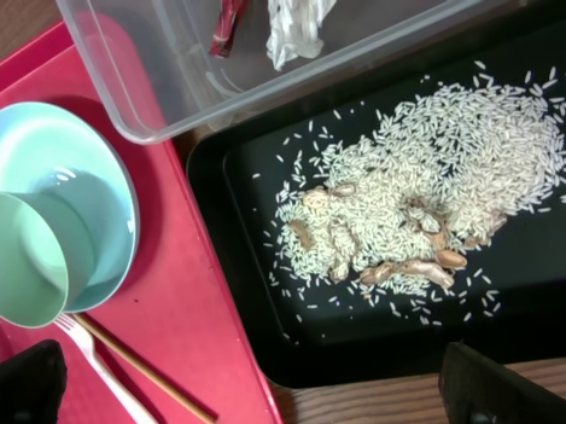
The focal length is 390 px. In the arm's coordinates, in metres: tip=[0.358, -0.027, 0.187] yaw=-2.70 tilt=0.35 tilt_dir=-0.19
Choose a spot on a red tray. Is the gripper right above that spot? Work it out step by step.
Red tray: at (168, 313)
Where the gripper would land: (332, 208)
Offset right in the picture ≈ -0.136 m
Offset up in the picture ≈ -0.103 m
Picture right, in the arm's axes = (cos(yaw), sin(yaw)) = (cos(-2.70), sin(-2.70)) = (-0.904, -0.427)
Picture up, in the arm's axes = (-sin(yaw), cos(yaw)) = (0.427, -0.904)
Move = offset right · picture right + offset up · picture up = -0.136 · (-0.904, -0.427) + (-0.103) · (0.427, -0.904) = (0.079, 0.151) m
Goal = tip + move = (0.358, -0.027) + (0.079, 0.151) = (0.437, 0.124) m
Distance to move = √(0.079² + 0.151²) = 0.170 m
Lined up (within 0.02 m)? 0.170 ≥ 0.02, so no
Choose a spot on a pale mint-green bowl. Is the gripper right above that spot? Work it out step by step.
Pale mint-green bowl: at (23, 236)
Where the gripper would land: (332, 208)
Offset right in the picture ≈ -0.284 m
Offset up in the picture ≈ -0.045 m
Picture right, in the arm's axes = (cos(yaw), sin(yaw)) = (cos(-2.70), sin(-2.70)) = (-0.904, -0.427)
Picture up, in the arm's axes = (-sin(yaw), cos(yaw)) = (0.427, -0.904)
Move = offset right · picture right + offset up · picture up = -0.284 · (-0.904, -0.427) + (-0.045) · (0.427, -0.904) = (0.238, 0.162) m
Goal = tip + move = (0.358, -0.027) + (0.238, 0.162) = (0.596, 0.135) m
Distance to move = √(0.238² + 0.162²) = 0.288 m
Lined up (within 0.02 m)? 0.288 ≥ 0.02, so no
